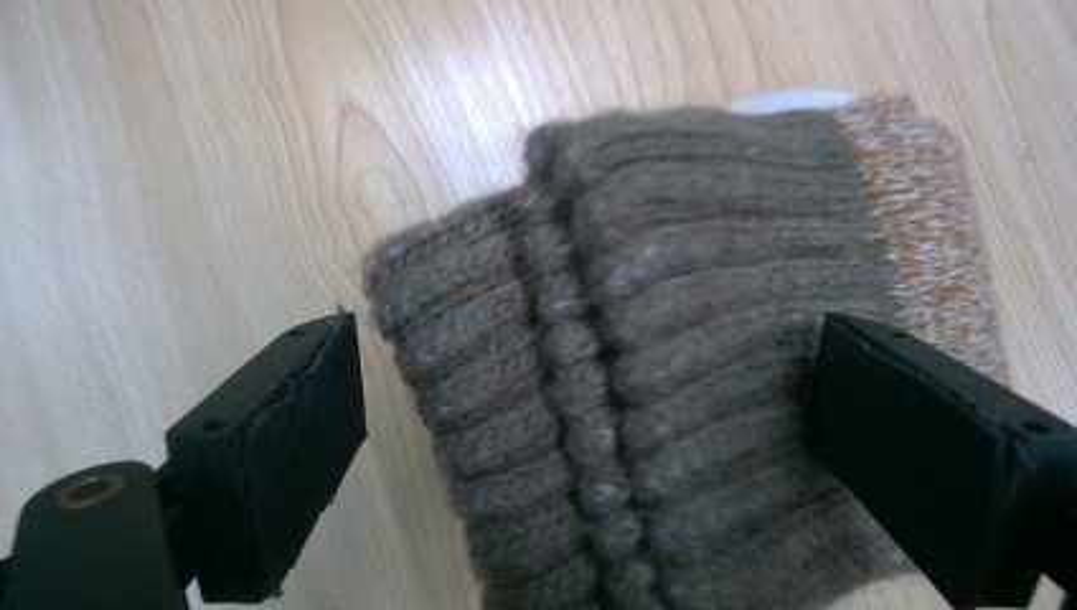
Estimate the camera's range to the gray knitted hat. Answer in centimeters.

Approximately 7.7 cm

